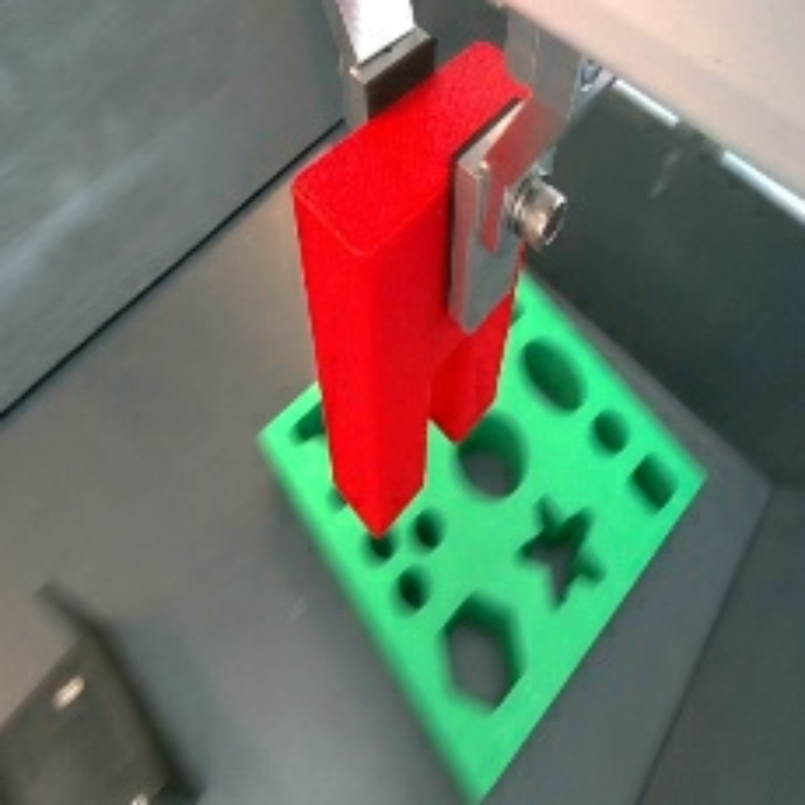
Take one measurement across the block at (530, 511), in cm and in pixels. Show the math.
Physical size: about 24.5 cm
Endpoints: (357, 615), (667, 431)
Apparent size = sqrt((667 - 357)^2 + (615 - 431)^2) = 360 px
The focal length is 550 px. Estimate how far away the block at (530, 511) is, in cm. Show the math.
Distance = focal length * physical size / apparent size = 550 * 24.5 / 360 = 37.4 cm
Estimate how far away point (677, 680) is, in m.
0.38
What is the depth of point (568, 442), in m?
0.40
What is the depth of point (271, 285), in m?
0.51
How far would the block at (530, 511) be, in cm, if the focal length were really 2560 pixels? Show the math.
Distance = focal length * physical size / apparent size = 2560 * 24.5 / 360 = 174.2 cm
